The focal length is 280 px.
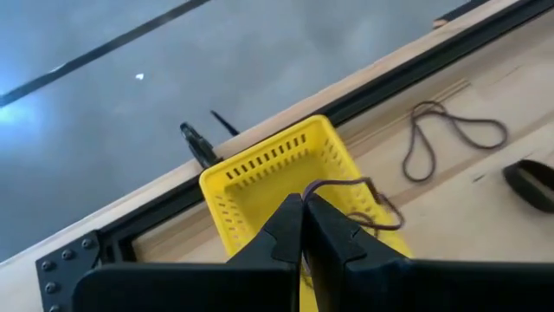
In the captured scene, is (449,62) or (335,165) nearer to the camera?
(335,165)

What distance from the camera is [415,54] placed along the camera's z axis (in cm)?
28.0

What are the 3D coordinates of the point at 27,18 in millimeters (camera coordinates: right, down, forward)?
(-1505, -835, 1665)

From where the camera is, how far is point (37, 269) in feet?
0.82

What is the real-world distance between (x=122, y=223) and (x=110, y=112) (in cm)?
135.8

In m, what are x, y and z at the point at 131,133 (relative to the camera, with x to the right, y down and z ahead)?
(-0.705, -0.121, 1.334)

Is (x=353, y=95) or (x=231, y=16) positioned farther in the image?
(x=231, y=16)

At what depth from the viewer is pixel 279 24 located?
56.44 inches

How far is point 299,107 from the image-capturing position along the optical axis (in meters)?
0.29

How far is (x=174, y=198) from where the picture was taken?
26.5cm

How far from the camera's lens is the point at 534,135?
25.6cm

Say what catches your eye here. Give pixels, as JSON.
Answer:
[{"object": "olive-tan rubber band", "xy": [401, 215]}]

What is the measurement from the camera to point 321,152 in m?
0.26

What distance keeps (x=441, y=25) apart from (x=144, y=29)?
164.5 cm

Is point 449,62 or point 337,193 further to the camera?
point 449,62

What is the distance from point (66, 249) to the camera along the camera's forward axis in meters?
0.25

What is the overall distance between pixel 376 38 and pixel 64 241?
1414 mm

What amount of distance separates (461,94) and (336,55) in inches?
44.79
